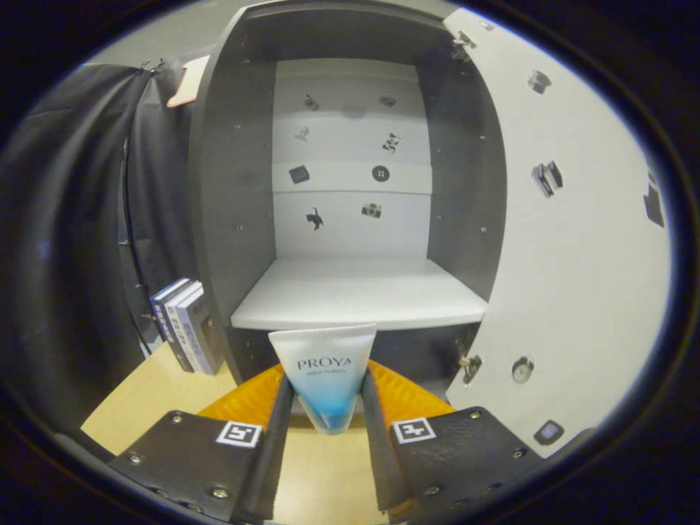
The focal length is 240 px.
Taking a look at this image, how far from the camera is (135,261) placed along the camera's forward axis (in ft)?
2.016

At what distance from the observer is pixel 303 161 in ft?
1.625

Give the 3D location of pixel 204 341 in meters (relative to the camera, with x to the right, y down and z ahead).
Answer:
(-0.354, 0.223, 0.479)

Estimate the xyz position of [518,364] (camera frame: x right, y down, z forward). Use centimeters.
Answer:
(20.3, 13.2, 20.2)

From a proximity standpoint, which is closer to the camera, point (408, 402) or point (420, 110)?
point (408, 402)

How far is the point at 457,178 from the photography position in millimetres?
386

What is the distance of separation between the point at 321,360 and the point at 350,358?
0.015 metres

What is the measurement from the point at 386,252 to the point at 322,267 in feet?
0.574

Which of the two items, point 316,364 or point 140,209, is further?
point 140,209

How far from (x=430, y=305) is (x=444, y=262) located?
196mm

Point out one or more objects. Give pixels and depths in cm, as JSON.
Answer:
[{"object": "cosmetic tube", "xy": [326, 371], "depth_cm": 11.4}]

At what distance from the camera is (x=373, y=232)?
0.555 meters

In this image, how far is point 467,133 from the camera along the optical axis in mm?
313

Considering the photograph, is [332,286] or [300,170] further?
[300,170]

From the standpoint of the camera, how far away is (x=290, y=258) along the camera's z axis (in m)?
0.553

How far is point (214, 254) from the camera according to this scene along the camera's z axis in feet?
0.753

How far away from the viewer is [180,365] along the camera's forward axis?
0.474 meters

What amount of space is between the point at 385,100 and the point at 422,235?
1.335 ft
